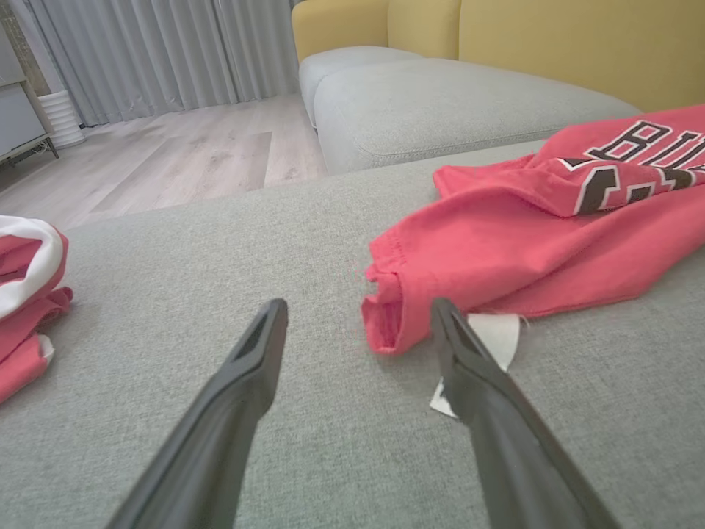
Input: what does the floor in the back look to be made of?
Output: It looks like pale wood or wood-effect planks.
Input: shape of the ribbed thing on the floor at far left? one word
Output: Cylindrical
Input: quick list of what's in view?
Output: Red clothing with white and dark lettering, a white tag, more red and white fabric at left, a grey and yellow sofa, grey curtains, a floor, a white ribbed container, part of a cabinet and two gripper fingers.
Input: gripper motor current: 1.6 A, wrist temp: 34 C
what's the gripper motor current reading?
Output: 1.6 A
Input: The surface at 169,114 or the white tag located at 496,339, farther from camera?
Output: surface at 169,114
